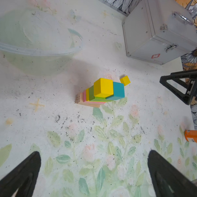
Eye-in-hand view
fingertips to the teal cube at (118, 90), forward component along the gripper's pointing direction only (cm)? Approx. 15.0 centimetres.
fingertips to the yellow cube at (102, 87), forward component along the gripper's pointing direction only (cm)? Approx. 13.9 centimetres.
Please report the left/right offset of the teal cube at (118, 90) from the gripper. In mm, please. 52 millimetres right or so.
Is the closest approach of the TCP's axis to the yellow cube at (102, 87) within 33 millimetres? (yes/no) yes
